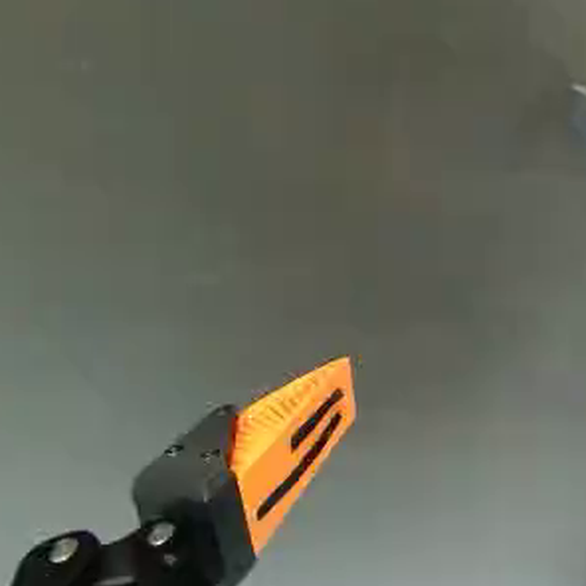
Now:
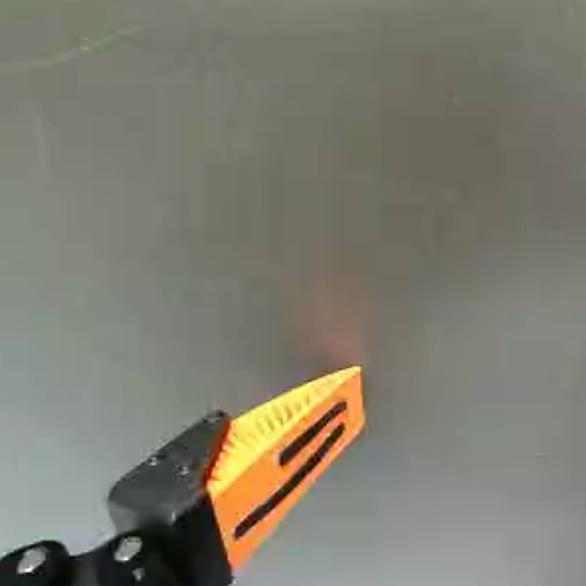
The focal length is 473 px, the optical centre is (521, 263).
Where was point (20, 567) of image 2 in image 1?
on the gripper
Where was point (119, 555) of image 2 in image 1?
on the gripper
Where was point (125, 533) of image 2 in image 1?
on the gripper
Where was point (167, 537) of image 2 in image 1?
on the gripper
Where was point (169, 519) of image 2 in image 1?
on the gripper
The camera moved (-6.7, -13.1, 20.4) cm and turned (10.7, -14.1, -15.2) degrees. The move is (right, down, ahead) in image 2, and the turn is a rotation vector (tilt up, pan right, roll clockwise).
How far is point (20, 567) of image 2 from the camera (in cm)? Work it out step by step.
Same point in image 1: it moves with the camera, so can't triangulate
Depth by eye ≈ 9.1 cm
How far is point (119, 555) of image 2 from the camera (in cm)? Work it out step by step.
Same point in image 1: it moves with the camera, so can't triangulate
Depth by eye ≈ 8.9 cm
